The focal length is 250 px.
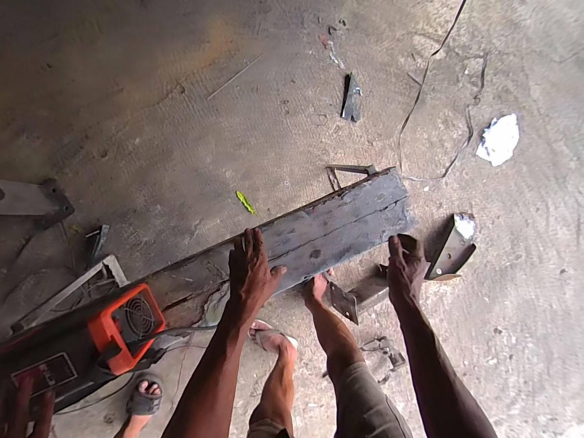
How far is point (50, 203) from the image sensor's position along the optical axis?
0.894m

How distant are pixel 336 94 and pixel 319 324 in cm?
87.7

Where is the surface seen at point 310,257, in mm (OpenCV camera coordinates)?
(43, 90, 598)

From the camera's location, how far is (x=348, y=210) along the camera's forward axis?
604 millimetres

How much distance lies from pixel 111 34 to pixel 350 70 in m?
0.919

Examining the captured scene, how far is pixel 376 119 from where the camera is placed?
1063mm

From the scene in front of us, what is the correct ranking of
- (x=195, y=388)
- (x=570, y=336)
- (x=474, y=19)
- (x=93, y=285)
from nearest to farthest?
(x=195, y=388) < (x=93, y=285) < (x=474, y=19) < (x=570, y=336)

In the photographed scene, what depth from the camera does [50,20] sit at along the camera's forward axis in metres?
0.913

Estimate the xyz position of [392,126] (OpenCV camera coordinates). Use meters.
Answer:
(0.425, -0.391, 1.072)

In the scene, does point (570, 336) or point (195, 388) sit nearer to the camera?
point (195, 388)

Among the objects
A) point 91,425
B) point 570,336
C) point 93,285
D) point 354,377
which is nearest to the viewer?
point 354,377

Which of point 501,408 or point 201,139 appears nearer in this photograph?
point 201,139

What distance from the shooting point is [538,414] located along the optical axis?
1.485 metres

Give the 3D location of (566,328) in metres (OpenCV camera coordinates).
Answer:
(1.513, 0.605, 1.400)

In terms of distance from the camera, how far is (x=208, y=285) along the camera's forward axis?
0.571 m

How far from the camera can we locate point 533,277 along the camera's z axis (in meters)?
1.302

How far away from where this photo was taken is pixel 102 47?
37.00 inches

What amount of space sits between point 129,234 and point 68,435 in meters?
0.811

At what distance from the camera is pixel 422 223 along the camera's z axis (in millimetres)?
1134

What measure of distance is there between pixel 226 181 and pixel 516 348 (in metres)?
1.750

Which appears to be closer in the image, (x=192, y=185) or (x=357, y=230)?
(x=357, y=230)

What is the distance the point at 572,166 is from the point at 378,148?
3.177 feet

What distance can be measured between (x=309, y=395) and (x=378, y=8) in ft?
5.612
